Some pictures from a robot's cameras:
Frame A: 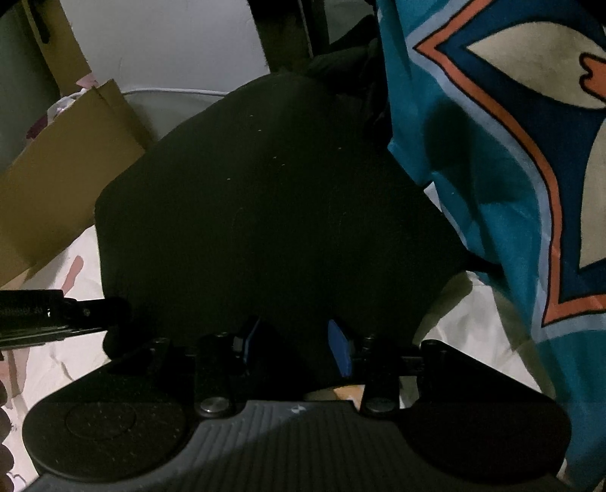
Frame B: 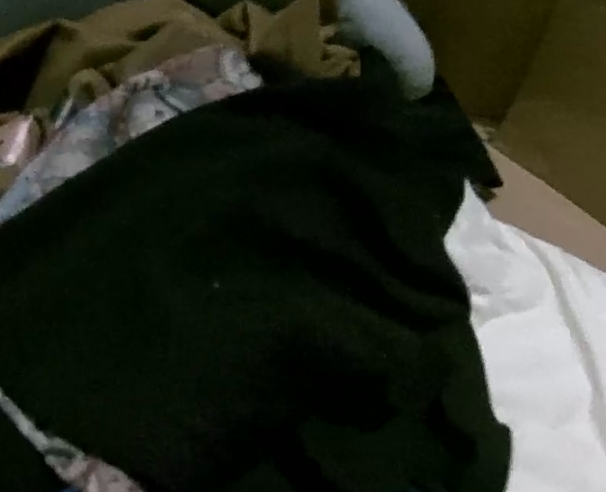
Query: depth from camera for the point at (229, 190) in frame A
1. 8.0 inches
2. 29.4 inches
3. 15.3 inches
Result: 1
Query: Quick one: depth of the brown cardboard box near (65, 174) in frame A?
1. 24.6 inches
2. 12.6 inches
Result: 2
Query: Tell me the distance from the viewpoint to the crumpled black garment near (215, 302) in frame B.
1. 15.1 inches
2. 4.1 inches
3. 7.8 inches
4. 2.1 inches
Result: 3
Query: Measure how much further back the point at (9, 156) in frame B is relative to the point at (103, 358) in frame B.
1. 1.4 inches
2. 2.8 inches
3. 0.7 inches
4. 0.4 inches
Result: 2
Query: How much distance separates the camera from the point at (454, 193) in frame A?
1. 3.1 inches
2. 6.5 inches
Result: 2
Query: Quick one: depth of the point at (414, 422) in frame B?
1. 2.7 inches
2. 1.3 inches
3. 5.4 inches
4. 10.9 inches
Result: 4
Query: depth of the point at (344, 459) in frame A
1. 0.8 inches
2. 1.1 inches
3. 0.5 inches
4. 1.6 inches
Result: 4
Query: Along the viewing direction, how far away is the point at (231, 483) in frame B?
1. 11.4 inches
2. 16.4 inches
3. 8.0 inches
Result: 3
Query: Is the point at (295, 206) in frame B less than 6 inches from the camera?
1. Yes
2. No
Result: 2
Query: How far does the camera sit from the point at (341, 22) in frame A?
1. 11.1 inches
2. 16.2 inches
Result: 2
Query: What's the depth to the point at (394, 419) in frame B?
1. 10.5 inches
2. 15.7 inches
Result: 1
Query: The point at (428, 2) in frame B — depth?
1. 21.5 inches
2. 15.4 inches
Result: 1
